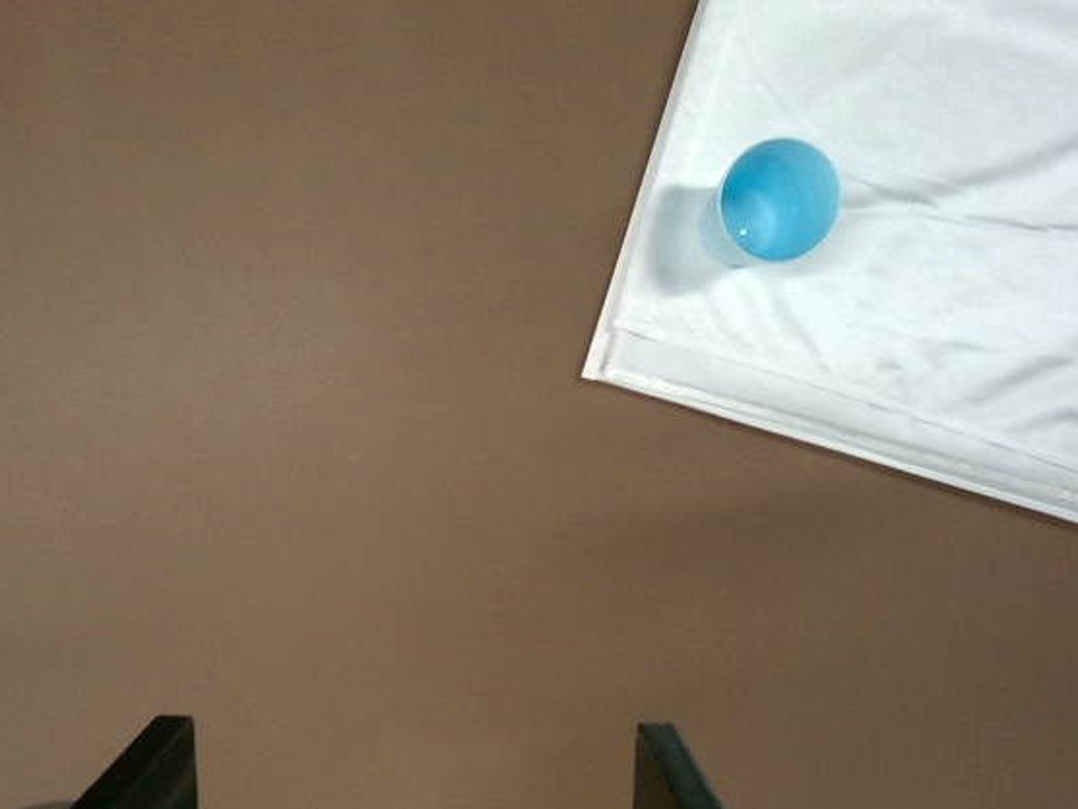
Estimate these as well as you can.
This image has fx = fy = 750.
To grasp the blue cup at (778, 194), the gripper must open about 8.1 cm.
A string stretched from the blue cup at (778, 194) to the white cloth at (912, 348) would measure 15.9 cm.
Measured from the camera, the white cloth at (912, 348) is 55.4 cm away.
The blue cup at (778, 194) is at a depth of 51.1 cm.
